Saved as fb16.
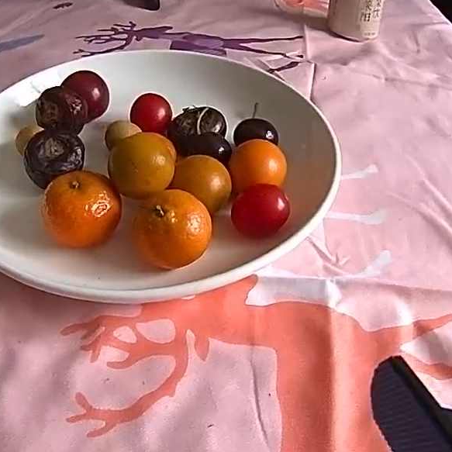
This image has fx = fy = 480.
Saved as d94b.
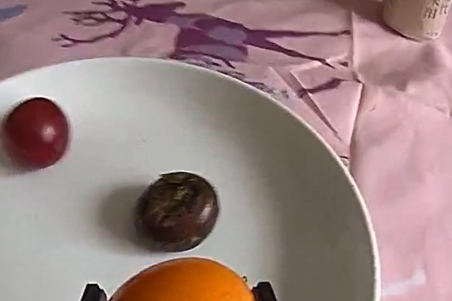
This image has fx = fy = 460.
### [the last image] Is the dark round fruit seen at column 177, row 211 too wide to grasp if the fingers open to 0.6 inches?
Yes.

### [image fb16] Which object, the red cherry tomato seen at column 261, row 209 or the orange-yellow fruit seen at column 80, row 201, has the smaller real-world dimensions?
red cherry tomato

